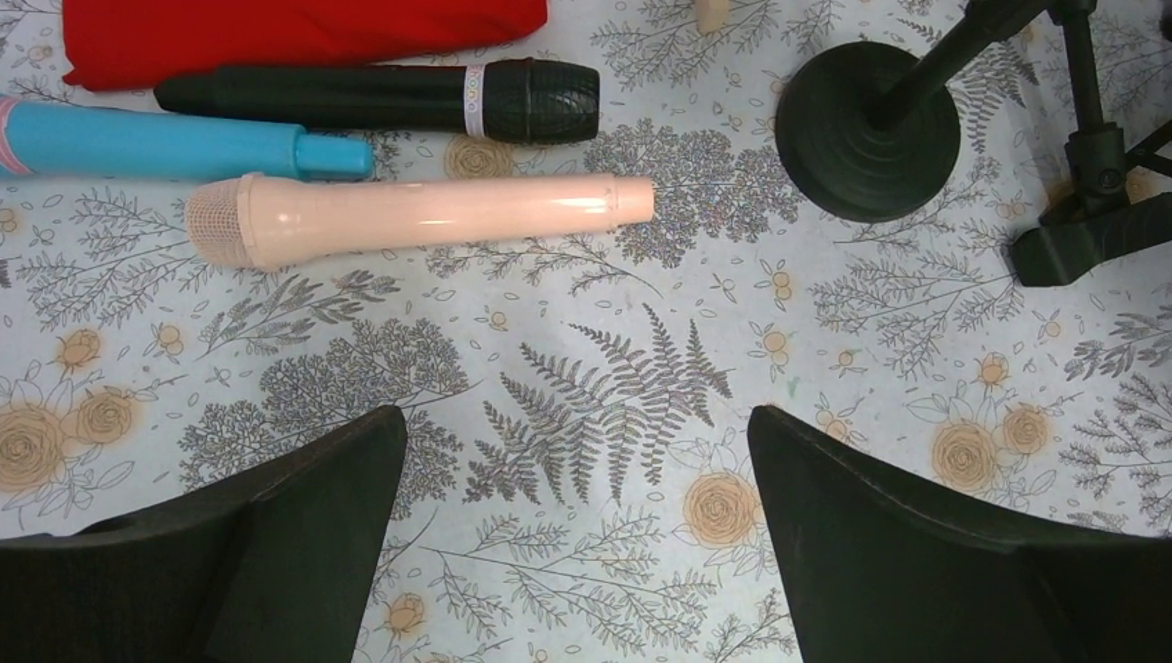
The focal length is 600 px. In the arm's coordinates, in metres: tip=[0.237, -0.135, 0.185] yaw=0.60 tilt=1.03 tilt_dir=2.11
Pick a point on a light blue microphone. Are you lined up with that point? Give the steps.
Light blue microphone: at (62, 138)
Spot straight below the gripper: (556, 421)
Gap right in the picture ≈ -0.245 m
Gap up in the picture ≈ 0.137 m
Picture right, in the arm's axes = (cos(yaw), sin(yaw)) = (cos(0.60), sin(0.60)) = (0.825, 0.565)
Picture up, in the arm's axes = (-sin(yaw), cos(yaw)) = (-0.565, 0.825)
Move = gap right × picture right + gap up × picture up = -0.245 × (0.825, 0.565) + 0.137 × (-0.565, 0.825) = (-0.280, -0.025) m
New position = tip + move = (0.237, -0.135) + (-0.280, -0.025) = (-0.043, -0.160) m
Length of the move = √((-0.280)² + (-0.025)²) = 0.281 m
Lined up (within 0.02 m)? 0.281 ≥ 0.02, so no
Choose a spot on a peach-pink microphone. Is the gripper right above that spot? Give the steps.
Peach-pink microphone: at (266, 221)
Spot straight below the gripper: (556, 421)
Gap right in the picture ≈ -0.140 m
Gap up in the picture ≈ 0.093 m
Picture right, in the arm's axes = (cos(yaw), sin(yaw)) = (cos(0.60), sin(0.60)) = (0.825, 0.565)
Picture up, in the arm's axes = (-sin(yaw), cos(yaw)) = (-0.565, 0.825)
Move = gap right × picture right + gap up × picture up = -0.140 × (0.825, 0.565) + 0.093 × (-0.565, 0.825) = (-0.168, -0.002) m
New position = tip + move = (0.237, -0.135) + (-0.168, -0.002) = (0.069, -0.137) m
Length of the move = √((-0.168)² + (-0.002)²) = 0.168 m
Lined up (within 0.02 m)? 0.168 ≥ 0.02, so no
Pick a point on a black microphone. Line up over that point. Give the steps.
Black microphone: at (510, 100)
Spot straight below the gripper: (556, 421)
Gap right in the picture ≈ -0.026 m
Gap up in the picture ≈ 0.162 m
Picture right, in the arm's axes = (cos(yaw), sin(yaw)) = (cos(0.60), sin(0.60)) = (0.825, 0.565)
Picture up, in the arm's axes = (-sin(yaw), cos(yaw)) = (-0.565, 0.825)
Move = gap right × picture right + gap up × picture up = -0.026 × (0.825, 0.565) + 0.162 × (-0.565, 0.825) = (-0.113, 0.119) m
New position = tip + move = (0.237, -0.135) + (-0.113, 0.119) = (0.124, -0.016) m
Length of the move = √((-0.113)² + 0.119²) = 0.164 m
Lined up already (within 0.02 m)? 0.164 ≥ 0.02, so no
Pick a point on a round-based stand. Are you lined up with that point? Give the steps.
Round-based stand: at (868, 173)
Spot straight below the gripper: (556, 421)
Gap right in the picture ≈ 0.177 m
Gap up in the picture ≈ 0.140 m
Picture right, in the arm's axes = (cos(yaw), sin(yaw)) = (cos(0.60), sin(0.60)) = (0.825, 0.565)
Picture up, in the arm's axes = (-sin(yaw), cos(yaw)) = (-0.565, 0.825)
Move = gap right × picture right + gap up × picture up = 0.177 × (0.825, 0.565) + 0.140 × (-0.565, 0.825) = (0.067, 0.216) m
New position = tip + move = (0.237, -0.135) + (0.067, 0.216) = (0.304, 0.081) m
Length of the move = √(0.067² + 0.216²) = 0.226 m
Lined up (within 0.02 m)? 0.226 ≥ 0.02, so no
